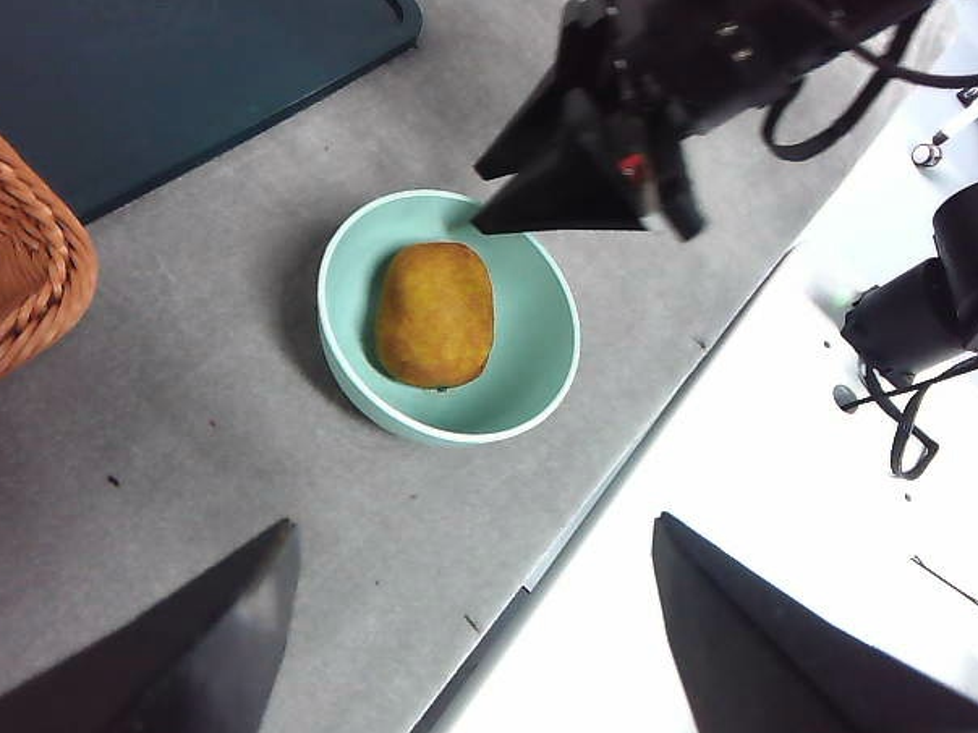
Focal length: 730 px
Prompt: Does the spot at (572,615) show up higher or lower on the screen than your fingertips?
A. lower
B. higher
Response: A. lower

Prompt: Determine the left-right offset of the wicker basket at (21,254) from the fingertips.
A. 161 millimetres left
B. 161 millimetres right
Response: A. 161 millimetres left

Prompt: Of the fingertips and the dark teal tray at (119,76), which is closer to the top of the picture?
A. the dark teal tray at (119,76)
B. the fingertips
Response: A. the dark teal tray at (119,76)

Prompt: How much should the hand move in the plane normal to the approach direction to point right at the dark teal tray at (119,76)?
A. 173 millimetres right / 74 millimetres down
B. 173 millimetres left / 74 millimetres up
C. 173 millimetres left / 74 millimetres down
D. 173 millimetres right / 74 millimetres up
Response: B. 173 millimetres left / 74 millimetres up

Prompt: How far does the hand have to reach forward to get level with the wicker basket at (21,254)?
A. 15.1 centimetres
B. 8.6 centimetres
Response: A. 15.1 centimetres

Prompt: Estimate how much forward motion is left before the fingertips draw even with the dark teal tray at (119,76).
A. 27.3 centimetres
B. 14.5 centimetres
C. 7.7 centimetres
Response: A. 27.3 centimetres

